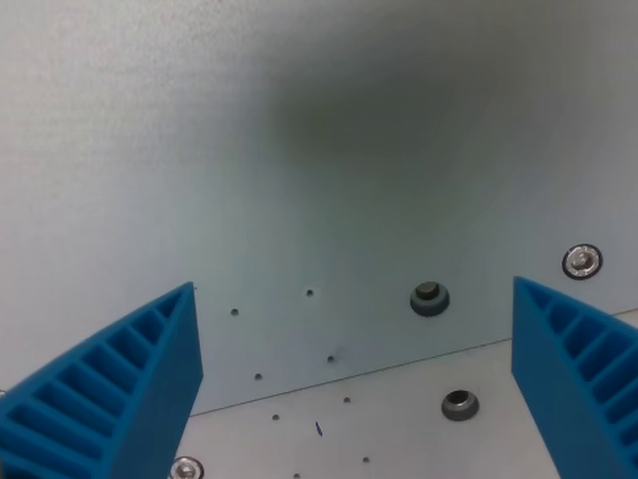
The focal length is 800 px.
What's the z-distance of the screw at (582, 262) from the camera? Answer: 14.2 inches
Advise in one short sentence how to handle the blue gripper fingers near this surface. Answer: Lower them slowly so they don't hit the hard surface or the raised round fittings.
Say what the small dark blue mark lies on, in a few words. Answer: on the pale flat surface
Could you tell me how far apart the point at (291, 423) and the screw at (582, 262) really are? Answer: 6.3 inches
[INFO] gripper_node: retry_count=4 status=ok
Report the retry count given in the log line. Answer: 4 retries
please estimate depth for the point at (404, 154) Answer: 13.4 inches
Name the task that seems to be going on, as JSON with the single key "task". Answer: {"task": "unclear; the open gripper is over a mostly bare surface"}
